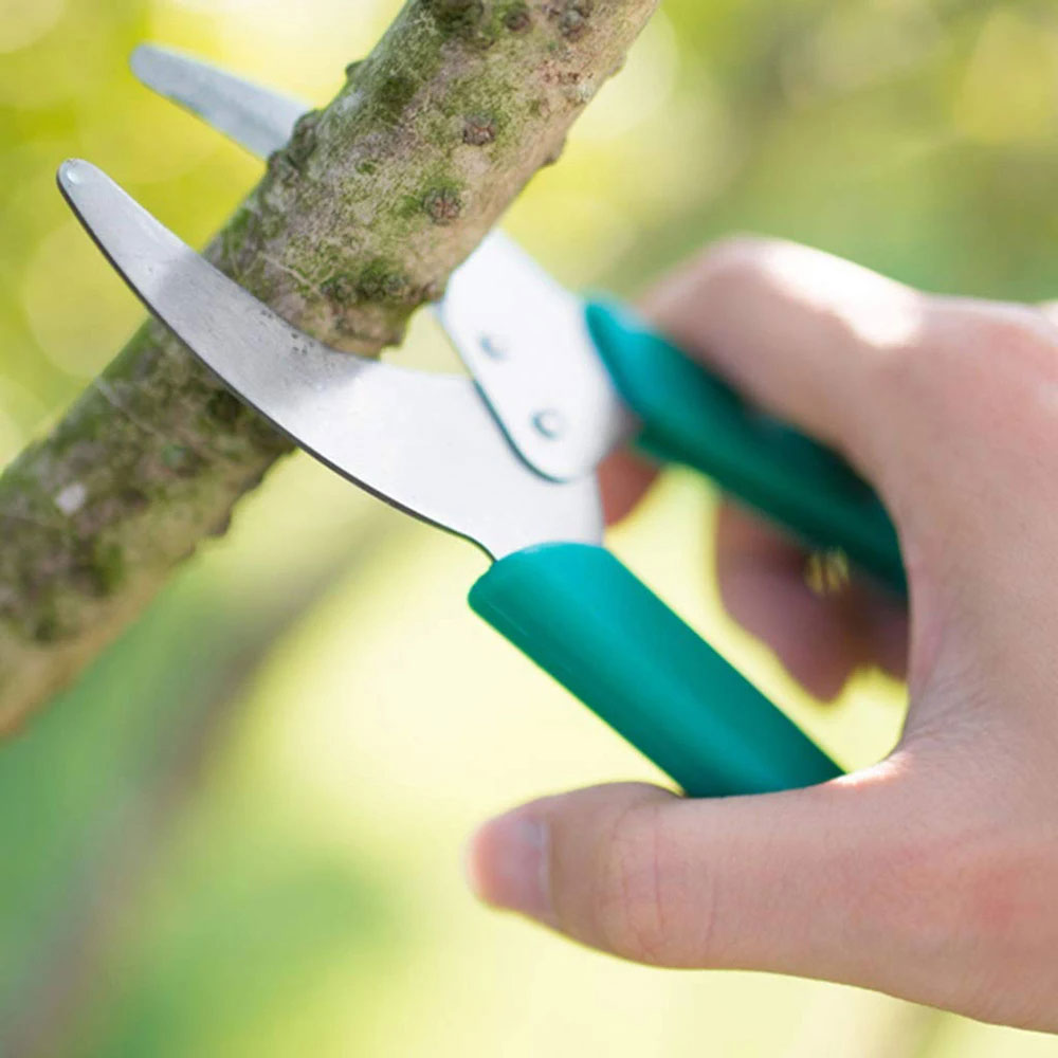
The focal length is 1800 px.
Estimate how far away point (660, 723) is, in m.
0.234
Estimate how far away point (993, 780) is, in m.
0.213
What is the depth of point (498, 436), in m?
0.250
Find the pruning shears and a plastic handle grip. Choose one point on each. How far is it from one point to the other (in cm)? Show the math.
Pruning shears: pixel (516, 454), depth ≈ 25.1 cm
Plastic handle grip: pixel (644, 671), depth ≈ 23.2 cm
Gap across the image ≈ 3.3 cm
Depth gap = 25.1 - 23.2 = 1.9 cm
Straight-line distance = √(gap across the image² + depth gap²) = √(3.3² + 1.9²) = 3.8 cm
